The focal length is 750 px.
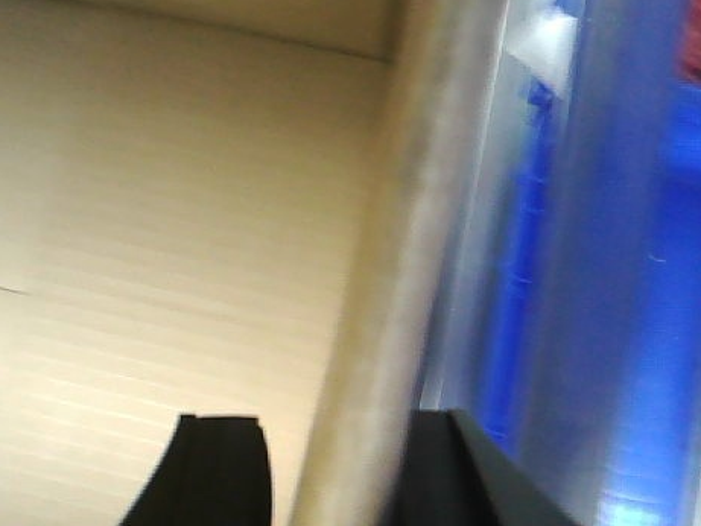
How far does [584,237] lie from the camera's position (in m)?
0.289

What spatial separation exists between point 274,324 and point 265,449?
7.91 inches

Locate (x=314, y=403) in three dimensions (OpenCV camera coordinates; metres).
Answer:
(-0.015, 0.056, 0.298)

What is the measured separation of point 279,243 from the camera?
30.5 centimetres

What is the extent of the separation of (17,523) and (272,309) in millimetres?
131

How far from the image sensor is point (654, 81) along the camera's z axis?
11.94 inches

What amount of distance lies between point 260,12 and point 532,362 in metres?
0.167

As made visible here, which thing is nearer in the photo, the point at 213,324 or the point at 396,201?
the point at 396,201

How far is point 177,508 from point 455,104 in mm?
55

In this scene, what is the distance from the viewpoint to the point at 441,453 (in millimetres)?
100

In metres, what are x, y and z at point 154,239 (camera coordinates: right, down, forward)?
(-0.081, -0.010, 0.305)

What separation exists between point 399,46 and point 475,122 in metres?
0.223

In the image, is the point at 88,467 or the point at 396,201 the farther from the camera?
the point at 88,467

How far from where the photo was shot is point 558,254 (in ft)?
0.948

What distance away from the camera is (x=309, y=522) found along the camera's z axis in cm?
8.4

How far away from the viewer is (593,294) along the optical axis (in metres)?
0.283

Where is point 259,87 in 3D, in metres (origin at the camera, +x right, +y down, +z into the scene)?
(-0.038, -0.073, 0.312)

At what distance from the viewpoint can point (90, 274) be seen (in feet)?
0.999

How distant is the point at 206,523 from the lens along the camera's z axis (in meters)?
0.083

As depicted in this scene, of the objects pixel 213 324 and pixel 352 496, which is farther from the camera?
pixel 213 324

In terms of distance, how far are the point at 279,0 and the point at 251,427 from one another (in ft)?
0.663
